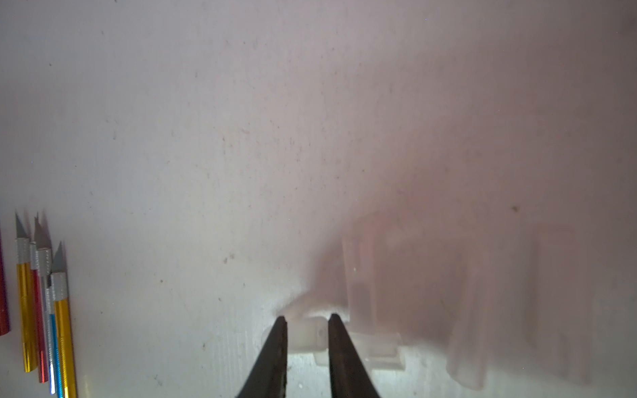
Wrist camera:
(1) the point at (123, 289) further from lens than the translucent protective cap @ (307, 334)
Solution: Yes
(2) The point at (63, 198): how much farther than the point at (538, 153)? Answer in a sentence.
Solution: The point at (63, 198) is farther by 8.3 centimeters.
